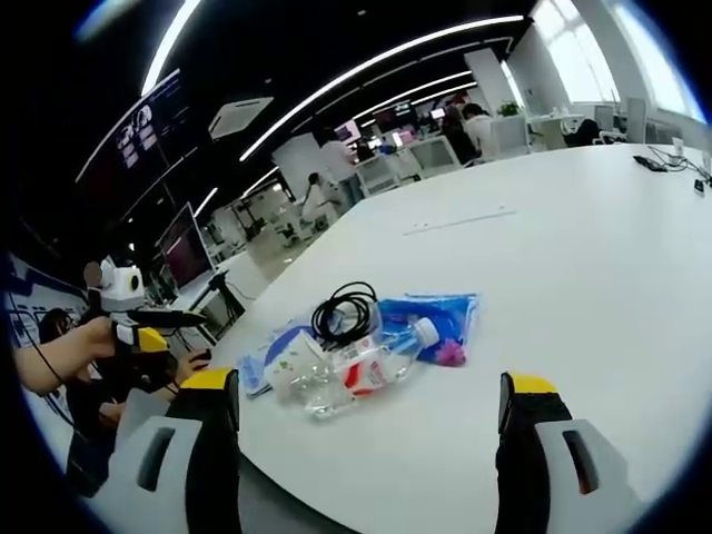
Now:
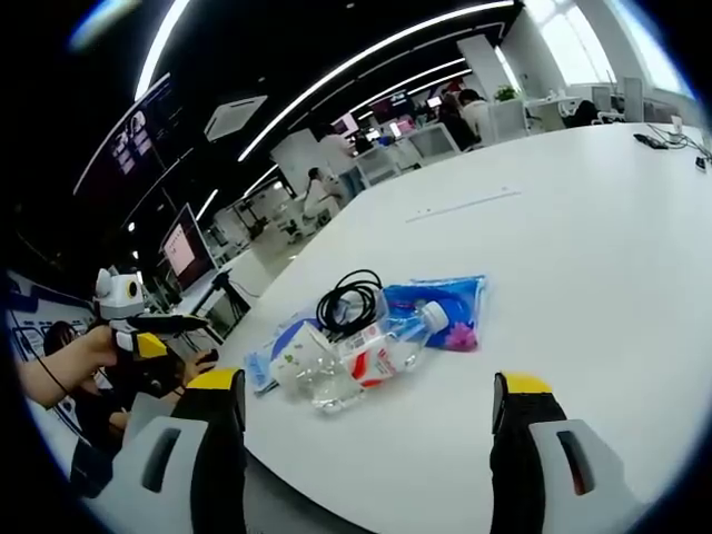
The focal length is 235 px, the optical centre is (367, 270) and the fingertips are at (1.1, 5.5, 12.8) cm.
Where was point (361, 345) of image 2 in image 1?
[354, 356]
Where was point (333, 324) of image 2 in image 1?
[327, 333]
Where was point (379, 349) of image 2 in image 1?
[372, 361]
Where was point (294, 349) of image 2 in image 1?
[289, 356]
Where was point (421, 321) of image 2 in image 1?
[413, 336]
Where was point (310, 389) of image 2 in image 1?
[304, 395]
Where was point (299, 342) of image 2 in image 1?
[295, 349]
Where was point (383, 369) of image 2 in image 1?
[374, 380]
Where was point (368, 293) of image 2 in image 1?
[363, 304]
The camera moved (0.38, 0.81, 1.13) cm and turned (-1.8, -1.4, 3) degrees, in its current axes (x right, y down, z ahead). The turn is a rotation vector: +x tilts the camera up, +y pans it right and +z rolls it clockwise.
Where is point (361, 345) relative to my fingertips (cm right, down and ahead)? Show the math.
Match in image 1: (354, 356)
Lens distortion: small
With the camera's turn undone = (354, 356) rotated by (1.8, 1.4, -3) degrees = (364, 348)
Shift in x = 364 - 361 = 3 px, too small to triangulate
Depth ~ 22.4 cm
Right of the camera ~ -0.6 cm
Down from the camera ~ 7.4 cm
Offset = (right, down, depth) - fingertips = (-0.6, 7.4, 22.4) - (1.1, 5.5, 12.8) = (-1.7, 1.9, 9.6) cm
Between the fingers? no
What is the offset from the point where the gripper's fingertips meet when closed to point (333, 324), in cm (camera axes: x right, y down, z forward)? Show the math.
Match in image 1: (327, 333)
Lens distortion: small
With the camera's turn undone = (327, 333) rotated by (1.8, 1.4, -3) degrees = (336, 327)
Shift in x = 336 - 333 = 3 px, too small to triangulate
Depth ~ 34.3 cm
Right of the camera ~ -5.1 cm
Down from the camera ~ 8.0 cm
Offset = (right, down, depth) - fingertips = (-5.1, 8.0, 34.3) - (1.1, 5.5, 12.8) = (-6.2, 2.5, 21.5) cm
Between the fingers? no
